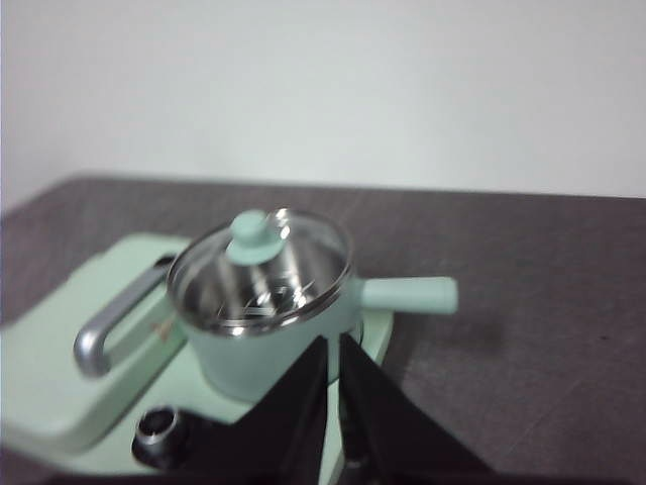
Between the point at (257, 216) and the point at (414, 391), the one lying at greater depth is the point at (414, 391).
Measured from the camera, the steamer near (267, 358) is 340mm away.
Seen from the camera, the point at (166, 117) lies at a depth of 856mm.
As for the point at (234, 295) and the point at (21, 87), the farther away is the point at (21, 87).
From the lens, the point at (429, 55) is about 644mm away.
